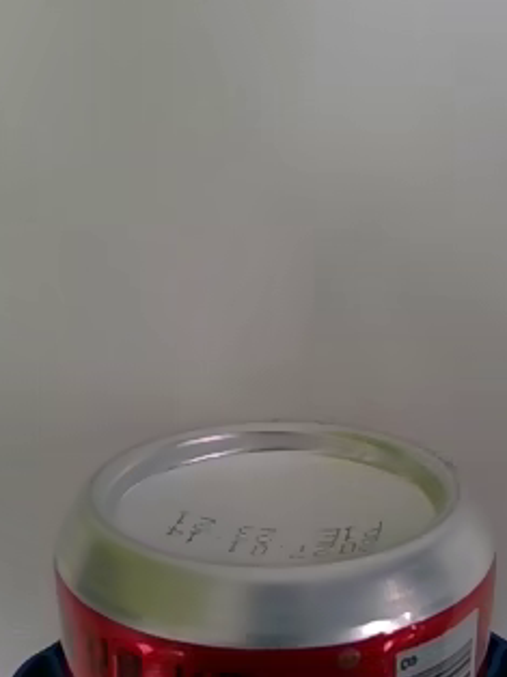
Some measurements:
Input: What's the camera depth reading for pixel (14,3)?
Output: 5.8 inches
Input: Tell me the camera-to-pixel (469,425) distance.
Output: 5.6 inches
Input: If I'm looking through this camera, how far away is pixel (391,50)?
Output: 5.5 inches
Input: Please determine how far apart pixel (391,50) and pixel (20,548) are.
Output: 4.3 inches
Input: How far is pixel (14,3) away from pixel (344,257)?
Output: 2.8 inches
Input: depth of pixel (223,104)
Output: 5.7 inches
